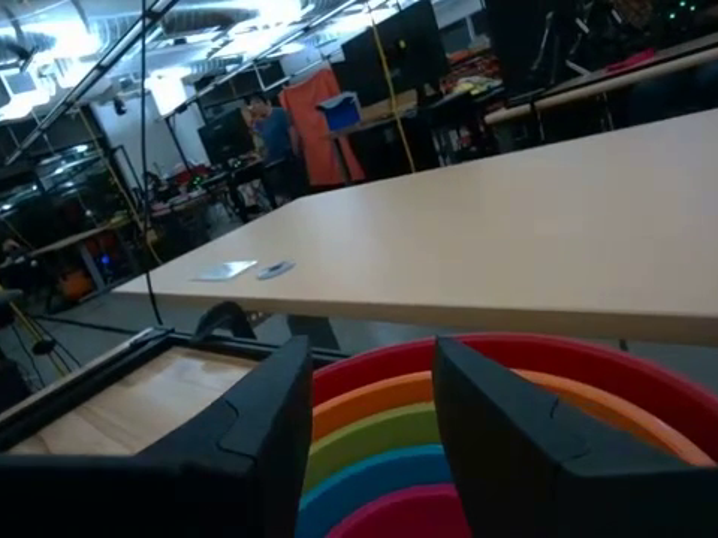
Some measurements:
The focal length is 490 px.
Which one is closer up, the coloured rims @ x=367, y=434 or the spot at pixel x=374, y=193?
the coloured rims @ x=367, y=434
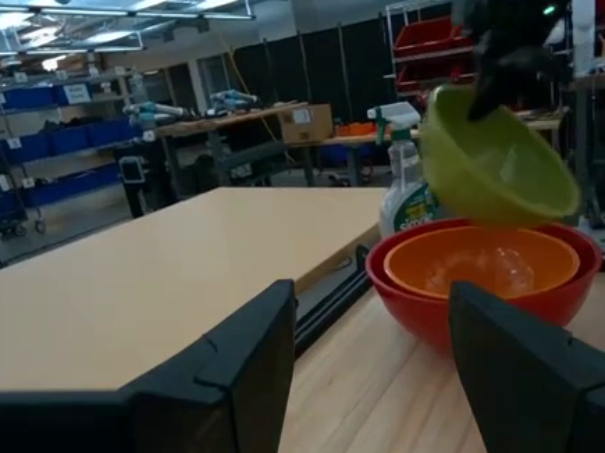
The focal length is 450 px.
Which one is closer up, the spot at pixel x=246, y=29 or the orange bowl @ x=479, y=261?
the orange bowl @ x=479, y=261
